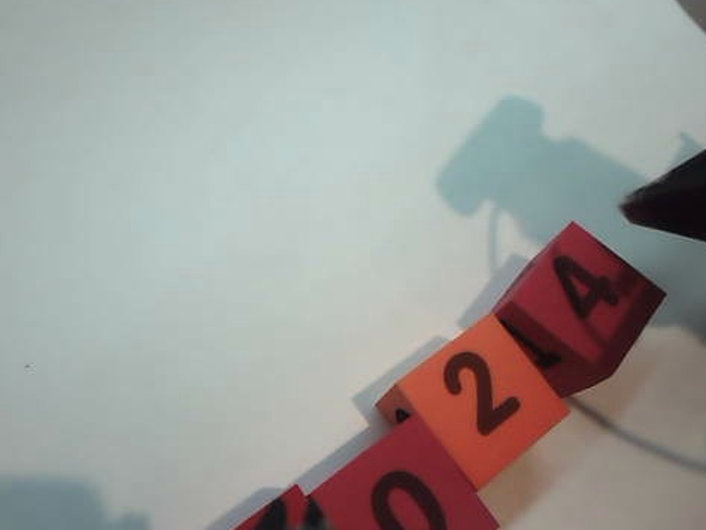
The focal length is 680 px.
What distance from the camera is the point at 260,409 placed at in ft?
0.992

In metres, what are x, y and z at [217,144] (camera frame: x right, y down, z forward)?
(-0.070, -0.062, 0.347)

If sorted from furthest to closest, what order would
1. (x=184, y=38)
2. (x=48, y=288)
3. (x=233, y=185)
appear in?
(x=184, y=38) → (x=233, y=185) → (x=48, y=288)

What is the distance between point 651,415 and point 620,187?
0.401ft

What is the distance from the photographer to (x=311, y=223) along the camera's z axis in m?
0.337

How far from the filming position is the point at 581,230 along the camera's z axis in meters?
0.298

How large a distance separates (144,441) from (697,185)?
0.816 ft

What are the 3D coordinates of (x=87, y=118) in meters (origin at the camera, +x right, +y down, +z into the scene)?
(-0.134, -0.074, 0.343)

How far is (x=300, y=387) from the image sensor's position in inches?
12.12

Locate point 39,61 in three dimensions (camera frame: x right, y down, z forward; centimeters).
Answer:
(-16.1, -10.5, 35.1)

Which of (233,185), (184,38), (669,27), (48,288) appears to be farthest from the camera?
(669,27)

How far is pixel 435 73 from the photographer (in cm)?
38.0

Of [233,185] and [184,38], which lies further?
[184,38]

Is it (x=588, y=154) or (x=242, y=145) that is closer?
(x=242, y=145)

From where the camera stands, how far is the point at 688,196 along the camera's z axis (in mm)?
269

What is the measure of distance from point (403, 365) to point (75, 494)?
0.150 meters

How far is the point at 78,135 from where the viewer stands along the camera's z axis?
13.34 inches

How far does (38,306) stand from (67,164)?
0.072 metres

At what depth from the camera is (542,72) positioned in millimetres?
389

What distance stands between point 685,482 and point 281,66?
289 mm

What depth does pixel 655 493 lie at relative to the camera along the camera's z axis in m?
0.310

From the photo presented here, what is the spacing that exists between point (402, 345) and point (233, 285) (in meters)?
0.085

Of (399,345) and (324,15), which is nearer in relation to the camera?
(399,345)
